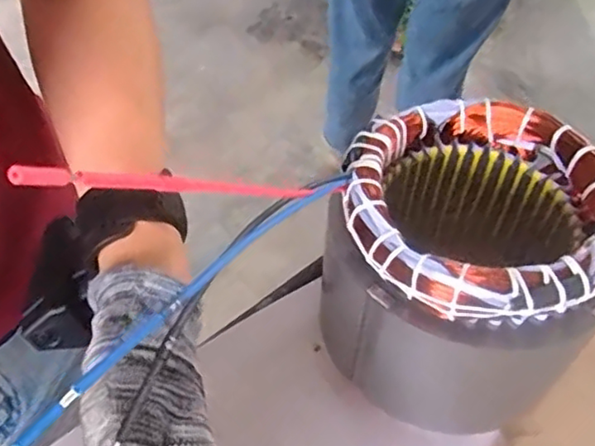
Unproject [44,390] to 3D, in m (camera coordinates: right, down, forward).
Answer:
(-0.164, 0.109, 0.397)

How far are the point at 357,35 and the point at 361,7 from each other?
0.068 metres

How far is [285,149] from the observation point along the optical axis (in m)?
1.706

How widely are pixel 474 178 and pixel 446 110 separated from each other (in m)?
0.048

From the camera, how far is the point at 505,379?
0.320 meters

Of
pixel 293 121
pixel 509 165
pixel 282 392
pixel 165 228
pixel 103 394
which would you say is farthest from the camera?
pixel 293 121

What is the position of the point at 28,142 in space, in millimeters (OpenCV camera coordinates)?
(-158, -47, 358)

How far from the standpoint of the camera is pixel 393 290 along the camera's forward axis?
30.8 centimetres

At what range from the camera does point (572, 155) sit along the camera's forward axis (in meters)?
0.340

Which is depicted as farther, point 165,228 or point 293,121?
point 293,121

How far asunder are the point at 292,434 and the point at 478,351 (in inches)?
6.37

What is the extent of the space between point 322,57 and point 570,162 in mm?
1614

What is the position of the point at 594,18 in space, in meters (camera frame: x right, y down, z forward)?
(0.900, -0.620, 1.901)

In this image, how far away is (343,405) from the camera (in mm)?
415

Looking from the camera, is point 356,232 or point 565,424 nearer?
point 356,232

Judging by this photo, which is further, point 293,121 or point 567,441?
point 293,121

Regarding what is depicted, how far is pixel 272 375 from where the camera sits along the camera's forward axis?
0.429m

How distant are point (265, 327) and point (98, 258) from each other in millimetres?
174

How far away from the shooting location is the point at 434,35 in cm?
110.4

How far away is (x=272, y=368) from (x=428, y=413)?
115mm

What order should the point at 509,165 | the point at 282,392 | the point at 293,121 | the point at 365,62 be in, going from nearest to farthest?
the point at 509,165 → the point at 282,392 → the point at 365,62 → the point at 293,121

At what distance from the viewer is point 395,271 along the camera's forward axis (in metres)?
0.295

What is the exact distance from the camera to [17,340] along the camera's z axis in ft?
1.182
